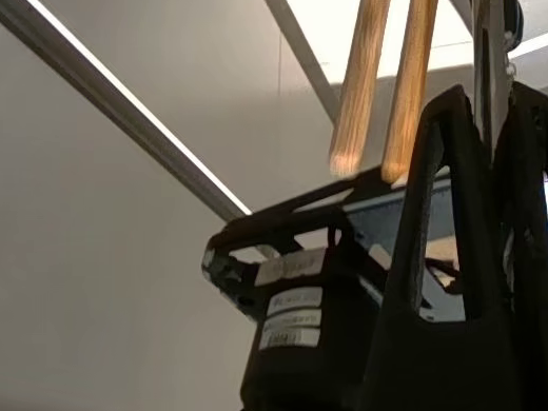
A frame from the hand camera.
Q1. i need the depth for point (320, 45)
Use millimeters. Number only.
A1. 1197

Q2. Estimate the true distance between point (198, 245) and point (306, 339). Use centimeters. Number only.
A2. 26.7

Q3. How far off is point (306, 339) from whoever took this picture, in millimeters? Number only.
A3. 406

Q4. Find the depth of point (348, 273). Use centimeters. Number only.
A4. 41.9

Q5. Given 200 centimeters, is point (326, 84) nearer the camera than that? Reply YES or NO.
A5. YES

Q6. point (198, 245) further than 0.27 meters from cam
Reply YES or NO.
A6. YES

